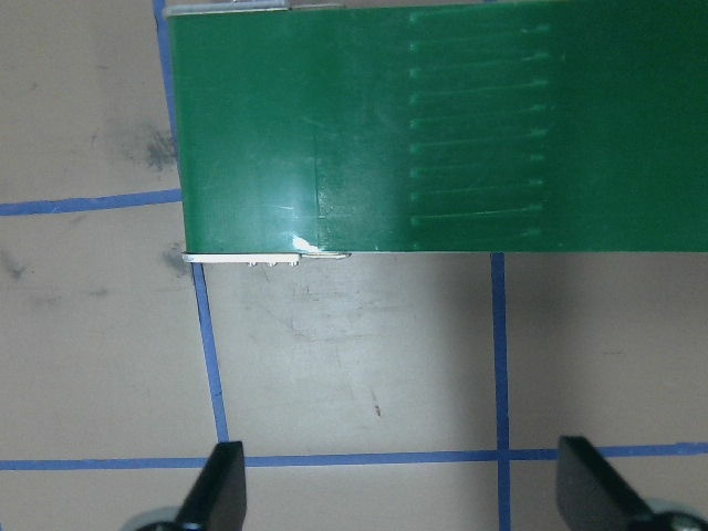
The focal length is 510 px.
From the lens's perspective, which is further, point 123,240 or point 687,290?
point 123,240

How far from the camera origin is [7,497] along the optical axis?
0.482 m

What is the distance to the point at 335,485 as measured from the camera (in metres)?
0.449

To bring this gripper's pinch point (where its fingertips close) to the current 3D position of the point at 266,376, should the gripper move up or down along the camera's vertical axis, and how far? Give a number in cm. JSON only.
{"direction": "down", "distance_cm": 3.7}

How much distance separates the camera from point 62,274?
0.433 metres

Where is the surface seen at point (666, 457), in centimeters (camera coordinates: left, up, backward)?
(-25.2, -15.8, -41.7)

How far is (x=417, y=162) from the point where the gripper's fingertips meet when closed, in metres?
0.204

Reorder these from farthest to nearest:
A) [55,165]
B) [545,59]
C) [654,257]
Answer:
[55,165] → [654,257] → [545,59]

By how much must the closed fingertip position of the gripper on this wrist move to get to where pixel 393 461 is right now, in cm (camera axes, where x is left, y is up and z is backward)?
(-1.8, -11.1, -27.9)

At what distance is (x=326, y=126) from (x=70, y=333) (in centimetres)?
29.8

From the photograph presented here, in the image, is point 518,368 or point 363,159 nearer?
point 363,159

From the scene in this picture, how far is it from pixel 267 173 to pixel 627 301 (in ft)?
0.946

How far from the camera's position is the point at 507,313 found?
1.331 feet

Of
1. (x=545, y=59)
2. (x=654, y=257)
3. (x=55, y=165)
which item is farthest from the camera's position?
(x=55, y=165)

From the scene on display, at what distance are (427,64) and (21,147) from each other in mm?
333

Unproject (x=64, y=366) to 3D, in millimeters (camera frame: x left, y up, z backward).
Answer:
(259, -90, -450)

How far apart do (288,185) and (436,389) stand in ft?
0.694

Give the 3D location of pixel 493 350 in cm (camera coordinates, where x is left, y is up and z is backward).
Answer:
(-10.9, -6.9, -41.2)

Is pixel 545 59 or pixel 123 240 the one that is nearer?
pixel 545 59

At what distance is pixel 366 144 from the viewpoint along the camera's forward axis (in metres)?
0.323

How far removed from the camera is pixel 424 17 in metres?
0.309

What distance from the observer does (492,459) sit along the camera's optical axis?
0.431 metres

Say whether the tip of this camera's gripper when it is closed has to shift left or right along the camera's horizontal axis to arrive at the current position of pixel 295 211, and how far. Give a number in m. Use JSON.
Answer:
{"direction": "left", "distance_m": 0.053}

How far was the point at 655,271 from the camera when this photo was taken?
38.9cm

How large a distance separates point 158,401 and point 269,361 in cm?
10.8

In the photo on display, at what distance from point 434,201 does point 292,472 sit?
0.911 feet

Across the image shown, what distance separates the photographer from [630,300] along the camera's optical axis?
39.5cm
